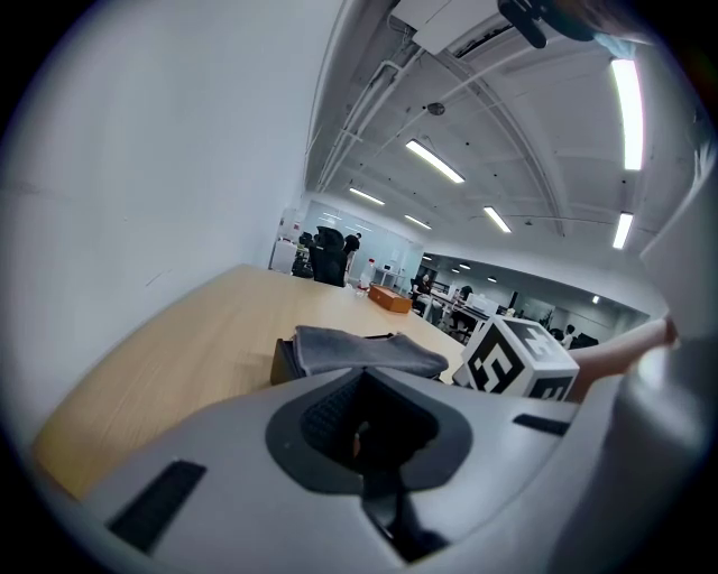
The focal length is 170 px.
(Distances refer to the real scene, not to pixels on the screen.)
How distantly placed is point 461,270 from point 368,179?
3.914 meters

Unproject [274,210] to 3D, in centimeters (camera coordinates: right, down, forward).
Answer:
(-78.3, -69.8, 138.0)

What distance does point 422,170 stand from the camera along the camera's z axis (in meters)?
3.373

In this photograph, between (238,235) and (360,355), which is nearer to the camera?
(360,355)

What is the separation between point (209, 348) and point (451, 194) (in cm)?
517.0

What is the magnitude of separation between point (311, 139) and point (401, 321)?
7.620ft

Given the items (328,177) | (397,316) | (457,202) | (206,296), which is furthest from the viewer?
(457,202)

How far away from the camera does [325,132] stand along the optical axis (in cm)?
236.1

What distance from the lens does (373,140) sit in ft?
9.194

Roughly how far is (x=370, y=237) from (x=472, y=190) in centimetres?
297.9

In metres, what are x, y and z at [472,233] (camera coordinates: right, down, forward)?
(3.372, -1.564, 4.379)

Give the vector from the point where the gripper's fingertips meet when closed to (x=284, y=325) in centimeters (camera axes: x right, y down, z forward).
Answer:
(-19.9, 4.8, 29.3)

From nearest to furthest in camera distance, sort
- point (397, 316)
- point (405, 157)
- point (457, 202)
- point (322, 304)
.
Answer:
point (322, 304) → point (397, 316) → point (405, 157) → point (457, 202)

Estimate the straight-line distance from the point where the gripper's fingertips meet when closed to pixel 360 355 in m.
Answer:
0.121

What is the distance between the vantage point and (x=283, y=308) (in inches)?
19.42

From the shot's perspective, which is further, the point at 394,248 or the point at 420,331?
the point at 394,248

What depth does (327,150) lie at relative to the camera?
9.505 ft

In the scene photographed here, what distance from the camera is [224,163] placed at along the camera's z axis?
0.376 m

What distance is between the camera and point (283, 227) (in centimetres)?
194.8

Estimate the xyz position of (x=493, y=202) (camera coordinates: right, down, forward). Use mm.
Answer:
(3308, -2084, 3302)

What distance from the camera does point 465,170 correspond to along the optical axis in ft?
9.248

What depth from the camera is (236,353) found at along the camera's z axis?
249 millimetres

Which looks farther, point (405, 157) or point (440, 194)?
point (440, 194)

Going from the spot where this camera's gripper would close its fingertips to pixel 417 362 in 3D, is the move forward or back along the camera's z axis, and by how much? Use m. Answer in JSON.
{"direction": "forward", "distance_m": 0.142}

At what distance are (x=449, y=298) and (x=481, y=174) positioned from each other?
270.7 cm

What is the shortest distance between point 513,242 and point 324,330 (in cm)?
542.3

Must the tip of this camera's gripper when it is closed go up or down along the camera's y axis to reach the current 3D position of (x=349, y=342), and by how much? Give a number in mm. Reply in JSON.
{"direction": "down", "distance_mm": 35}
